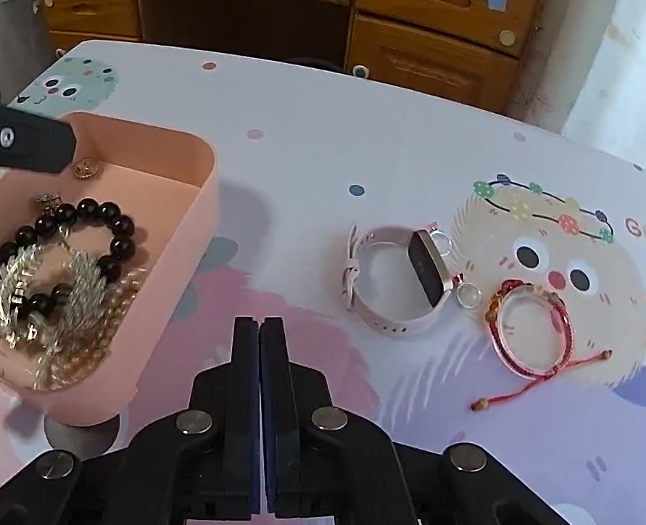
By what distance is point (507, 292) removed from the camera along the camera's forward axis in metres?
0.258

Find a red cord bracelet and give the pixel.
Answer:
(528, 331)

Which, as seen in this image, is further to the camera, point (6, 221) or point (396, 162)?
point (396, 162)

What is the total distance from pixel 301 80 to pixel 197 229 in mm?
213

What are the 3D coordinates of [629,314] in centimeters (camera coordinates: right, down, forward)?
(22.6, 4.2, 26.8)

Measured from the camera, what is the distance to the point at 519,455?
0.681 feet

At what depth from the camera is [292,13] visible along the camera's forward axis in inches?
32.70

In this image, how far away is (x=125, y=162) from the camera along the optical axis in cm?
28.5

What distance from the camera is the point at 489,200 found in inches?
12.37

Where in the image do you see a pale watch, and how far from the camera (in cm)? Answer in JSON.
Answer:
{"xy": [394, 284], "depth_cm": 26.2}

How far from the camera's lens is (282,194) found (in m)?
0.294

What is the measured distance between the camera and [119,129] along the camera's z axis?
0.262 metres

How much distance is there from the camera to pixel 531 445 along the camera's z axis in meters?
0.211

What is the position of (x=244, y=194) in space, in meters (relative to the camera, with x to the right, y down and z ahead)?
(-0.052, -0.045, 0.290)

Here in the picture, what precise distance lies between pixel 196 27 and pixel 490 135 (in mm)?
872

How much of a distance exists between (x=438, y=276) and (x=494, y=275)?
5.8cm

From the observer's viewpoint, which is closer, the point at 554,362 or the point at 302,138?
the point at 554,362

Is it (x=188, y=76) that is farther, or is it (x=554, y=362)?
(x=188, y=76)

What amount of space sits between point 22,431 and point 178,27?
1.044 metres
